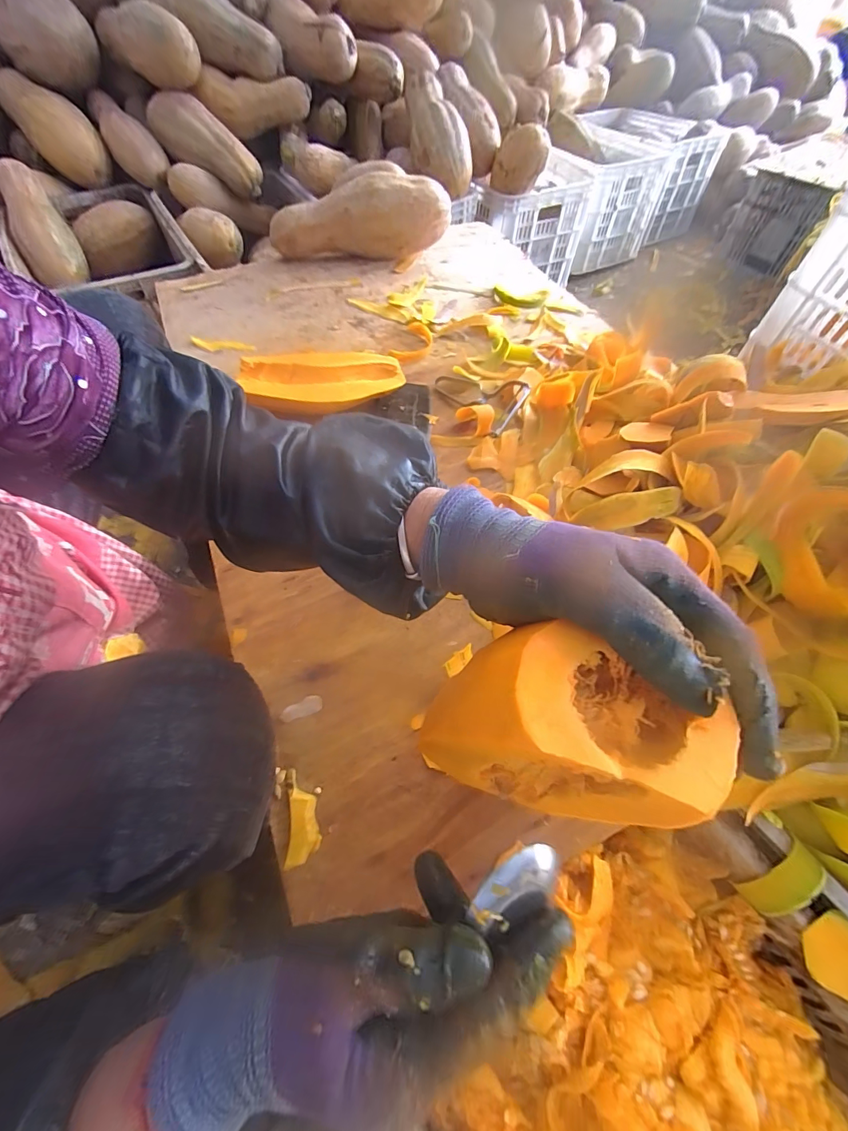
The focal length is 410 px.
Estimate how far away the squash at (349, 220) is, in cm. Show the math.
Edges: (274, 214), (451, 219)
Real size ≈ 36.4 cm
Size in pixels = sqrt((451 - 274)^2 + (219 - 214)^2) = 177 px
Distance = focal length * real size / size in pixels = 410 * 36.4 / 177 = 84.3 cm
